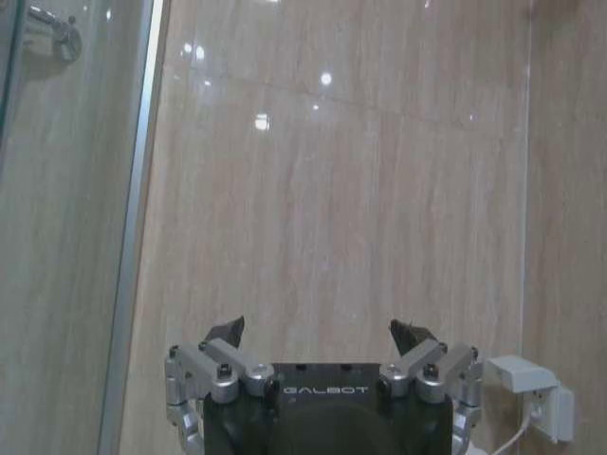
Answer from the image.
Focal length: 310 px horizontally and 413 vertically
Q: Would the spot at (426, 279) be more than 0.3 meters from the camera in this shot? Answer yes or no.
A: Yes
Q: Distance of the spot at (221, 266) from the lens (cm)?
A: 71.9 centimeters
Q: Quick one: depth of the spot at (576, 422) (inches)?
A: 28.0 inches
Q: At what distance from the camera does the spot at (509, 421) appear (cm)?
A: 82.5 centimeters
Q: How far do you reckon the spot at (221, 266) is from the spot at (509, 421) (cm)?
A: 82.4 centimeters
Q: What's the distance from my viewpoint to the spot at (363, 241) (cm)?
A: 79.6 centimeters
